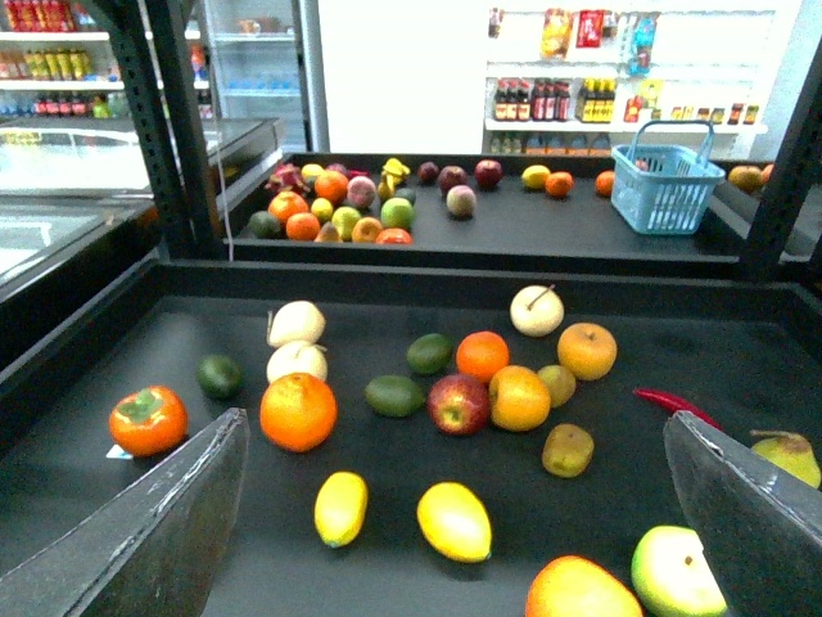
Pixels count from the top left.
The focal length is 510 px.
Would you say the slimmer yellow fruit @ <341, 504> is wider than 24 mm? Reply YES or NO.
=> YES
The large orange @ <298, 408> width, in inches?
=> I'd estimate 4 in.
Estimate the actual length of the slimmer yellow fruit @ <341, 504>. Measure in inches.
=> Estimated 3 in.
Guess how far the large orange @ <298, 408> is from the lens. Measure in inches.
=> Maybe 25 in.
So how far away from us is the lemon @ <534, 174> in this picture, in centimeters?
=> I'd say 178 cm.
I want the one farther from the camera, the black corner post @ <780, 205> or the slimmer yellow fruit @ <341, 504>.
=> The black corner post is further.
